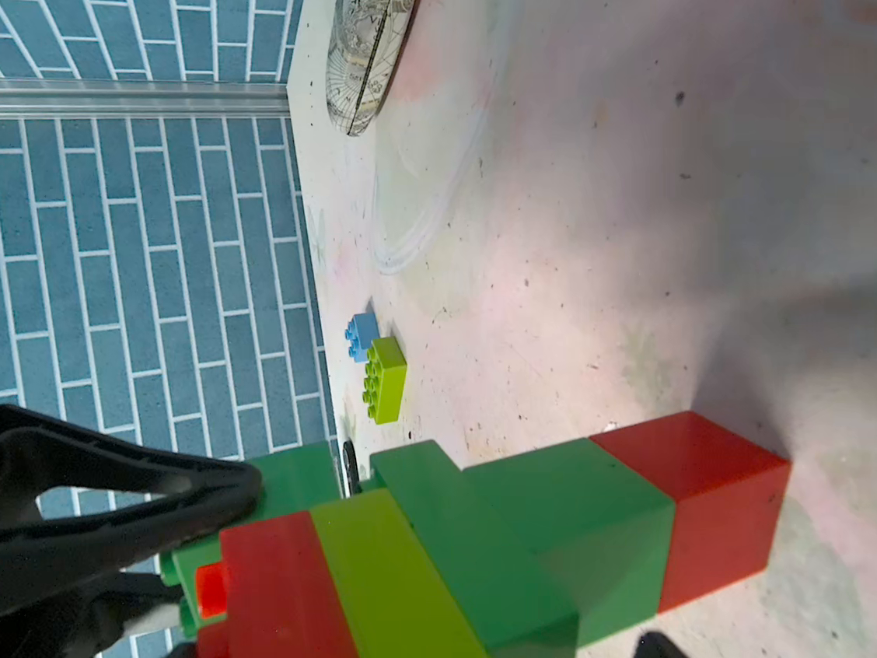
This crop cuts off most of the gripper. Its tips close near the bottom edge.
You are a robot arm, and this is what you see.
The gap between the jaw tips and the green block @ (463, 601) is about 0.6 in.
